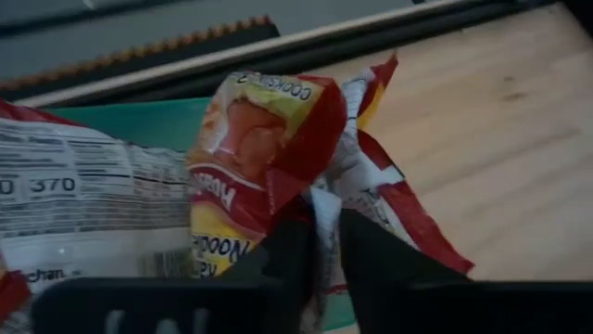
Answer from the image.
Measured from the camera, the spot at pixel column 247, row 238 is 95 millimeters away.
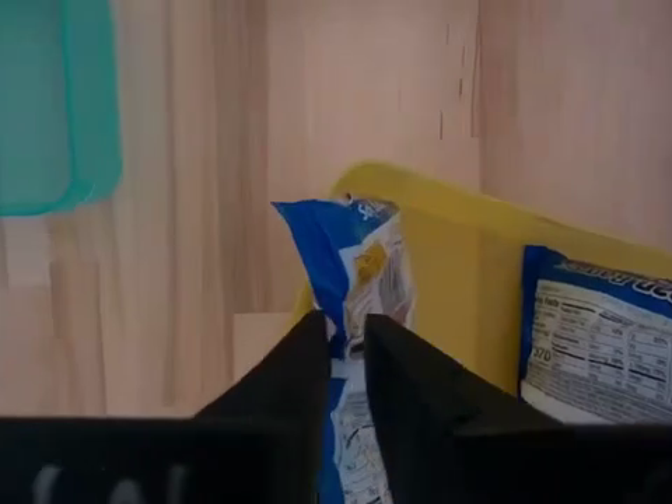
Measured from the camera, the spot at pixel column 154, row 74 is 227 millimeters away.
